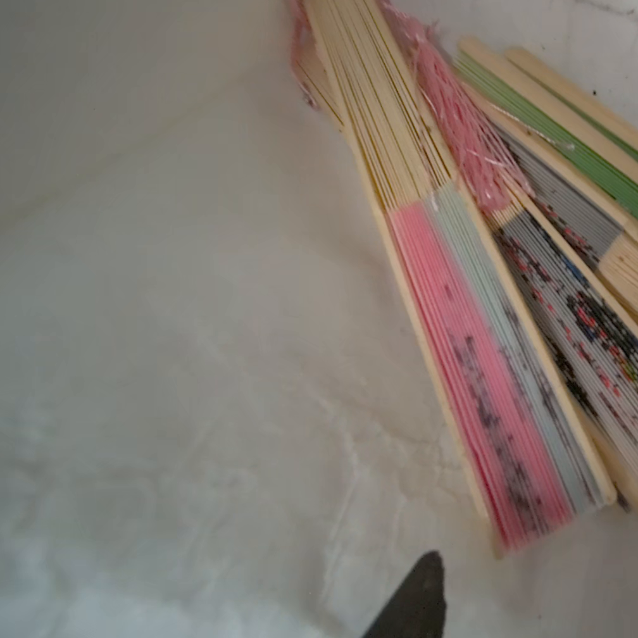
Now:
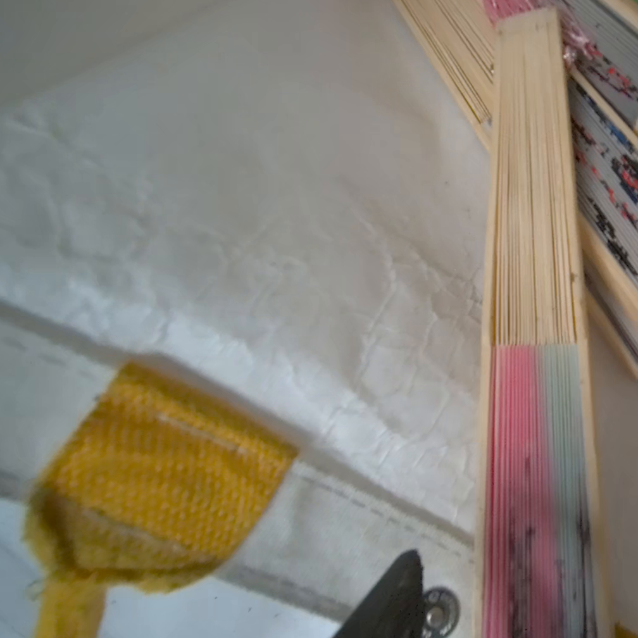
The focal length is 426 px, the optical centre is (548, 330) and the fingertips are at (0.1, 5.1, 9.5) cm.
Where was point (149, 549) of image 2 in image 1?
out of view
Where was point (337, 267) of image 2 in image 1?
[292, 466]
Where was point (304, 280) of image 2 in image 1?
[254, 495]
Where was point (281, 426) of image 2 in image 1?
out of view
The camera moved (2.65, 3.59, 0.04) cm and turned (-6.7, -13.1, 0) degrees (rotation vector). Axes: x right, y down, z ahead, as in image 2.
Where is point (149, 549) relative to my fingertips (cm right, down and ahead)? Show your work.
In image 1: out of view, so can't triangulate
Depth by eye ≈ 9.2 cm
Right of the camera ≈ -8.6 cm
Down from the camera ≈ 4.4 cm
From the fingertips = (right, down, depth) − fingertips = (-8.6, 4.4, 9.2) − (0.1, 5.1, 9.5) = (-8.7, -0.7, -0.3) cm
Is that point where the fingertips would close? no
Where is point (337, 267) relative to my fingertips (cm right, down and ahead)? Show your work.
In image 1: (292, 466)
Lens distortion: small, but non-square pixels can throw off triangulation
Depth by eye ≈ 12.2 cm
Right of the camera = (x − centre x) × depth ÷ focal length = (337 − 548) × 12.2 ÷ 426 = -6.0 cm
Down from the camera = (y − centre y) × depth ÷ focal length = (267 − 330) × 12.2 ÷ 426 = -1.8 cm
From the fingertips = (right, down, depth) − fingertips = (-6.0, -1.8, 12.2) − (0.1, 5.1, 9.5) = (-6.1, -6.9, 2.7) cm
Is that point where the fingertips would close? no
